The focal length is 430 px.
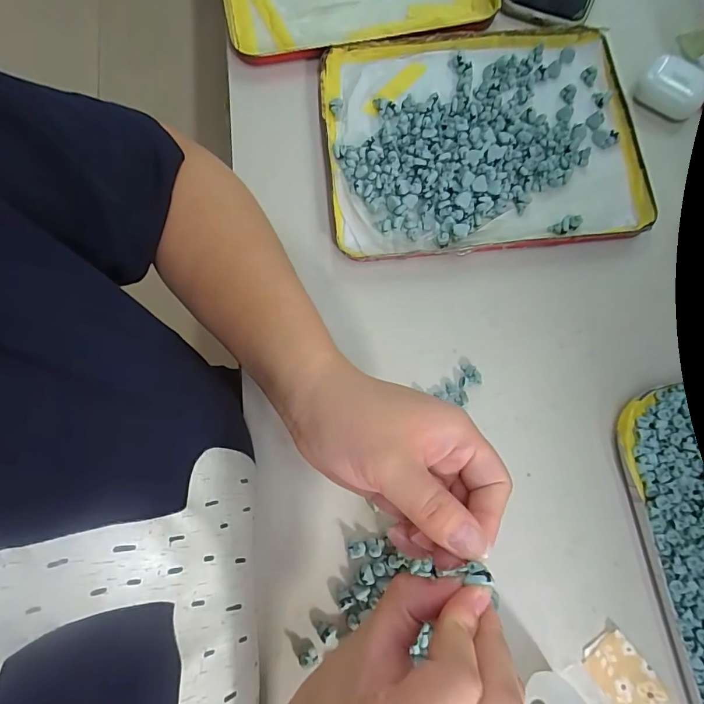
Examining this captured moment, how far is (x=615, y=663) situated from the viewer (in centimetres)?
26.8

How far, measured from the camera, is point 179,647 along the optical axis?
0.191 metres

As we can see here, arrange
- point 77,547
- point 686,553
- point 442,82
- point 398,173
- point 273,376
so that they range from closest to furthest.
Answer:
point 77,547
point 273,376
point 686,553
point 398,173
point 442,82

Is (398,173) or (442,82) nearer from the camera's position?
(398,173)

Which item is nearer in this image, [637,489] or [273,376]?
[273,376]

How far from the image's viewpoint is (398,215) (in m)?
0.335

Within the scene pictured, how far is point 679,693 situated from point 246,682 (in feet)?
0.842

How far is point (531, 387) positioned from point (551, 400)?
0.016 m

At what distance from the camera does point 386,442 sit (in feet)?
0.631

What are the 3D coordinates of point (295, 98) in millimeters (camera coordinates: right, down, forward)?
(-56, -248, 424)

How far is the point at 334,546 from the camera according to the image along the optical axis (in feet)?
0.944

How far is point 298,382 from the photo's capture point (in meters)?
0.216

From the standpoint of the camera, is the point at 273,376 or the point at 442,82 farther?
the point at 442,82

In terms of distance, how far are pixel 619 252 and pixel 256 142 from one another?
0.400m

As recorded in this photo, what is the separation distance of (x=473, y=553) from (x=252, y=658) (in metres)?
0.136

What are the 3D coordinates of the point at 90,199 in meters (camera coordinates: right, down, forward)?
(-0.136, -0.079, 0.225)

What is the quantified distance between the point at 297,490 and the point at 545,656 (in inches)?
7.32

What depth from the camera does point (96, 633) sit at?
0.171 m

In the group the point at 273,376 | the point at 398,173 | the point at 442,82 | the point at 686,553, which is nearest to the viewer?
the point at 273,376

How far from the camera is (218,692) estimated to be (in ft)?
0.656

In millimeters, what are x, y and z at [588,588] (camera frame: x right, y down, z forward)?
(153, 154, 281)

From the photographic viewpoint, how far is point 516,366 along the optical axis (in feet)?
1.045

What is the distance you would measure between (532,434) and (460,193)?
18.7cm
